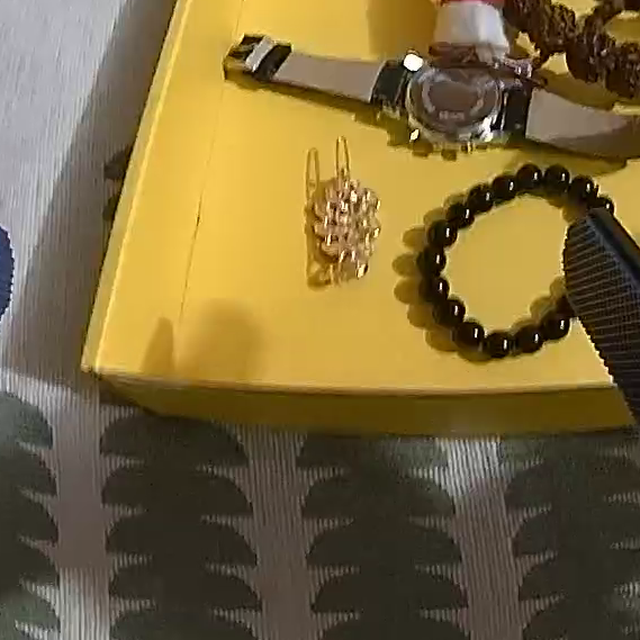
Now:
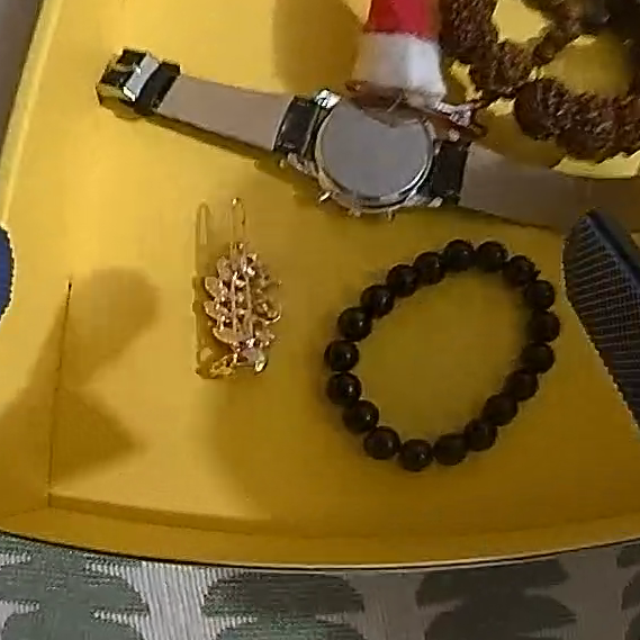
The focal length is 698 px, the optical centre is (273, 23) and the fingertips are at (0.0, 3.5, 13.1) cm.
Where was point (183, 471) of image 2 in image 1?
[295, 359]
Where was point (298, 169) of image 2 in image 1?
[391, 116]
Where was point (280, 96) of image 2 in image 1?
[374, 62]
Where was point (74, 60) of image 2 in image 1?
[204, 41]
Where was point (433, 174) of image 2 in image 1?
[503, 116]
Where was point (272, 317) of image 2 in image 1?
[372, 232]
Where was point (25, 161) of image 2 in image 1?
[163, 120]
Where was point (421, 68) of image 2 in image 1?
[487, 26]
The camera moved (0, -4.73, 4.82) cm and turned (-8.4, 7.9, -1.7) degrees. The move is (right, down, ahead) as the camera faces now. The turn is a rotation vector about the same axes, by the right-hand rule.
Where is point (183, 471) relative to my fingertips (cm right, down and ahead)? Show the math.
Same point in image 1: (295, 359)
Lens distortion: too large to triangulate
Estimated depth ≈ 16.2 cm
Right of the camera ≈ -2.5 cm
Down from the camera ≈ 12.3 cm
From the fingertips = (right, down, depth) − fingertips = (-2.5, 12.3, 16.2) − (0.0, 3.5, 13.1) = (-2.5, 8.8, 3.1) cm
Between the fingers? no
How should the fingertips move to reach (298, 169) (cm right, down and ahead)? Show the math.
Same point in image 1: (391, 116)
Lens distortion: small
With the camera's turn undone = (391, 116) rotated by (8.4, -7.9, 1.7) degrees = (292, 14)
Disparity in y = 14 − 169 = -155 px
Pixels from centre = 14 − 23 = -9 px
Depth = (focal length × move down − pixels from centre × move ahead) / disparity = (698 × (-4.73) − (-9) × 4.82) / (-155) = (-3301.54 − (-43.38)) / (-155) = -3258.16 / (-155) = 21.0 cm
Right of the camera = (x − centre x) × depth / focal length = (298 − 273) × 21.0 / 698 = 0.8 cm
Down from the camera = (y − centre y) × depth / focal length = (169 − 23) × 21.0 / 698 = 4.4 cm
From the fingertips = (right, down, depth) − fingertips = (0.8, 4.4, 21.0) − (0.0, 3.5, 13.1) = (0.8, 0.9, 7.9) cm
Between the fingers? no
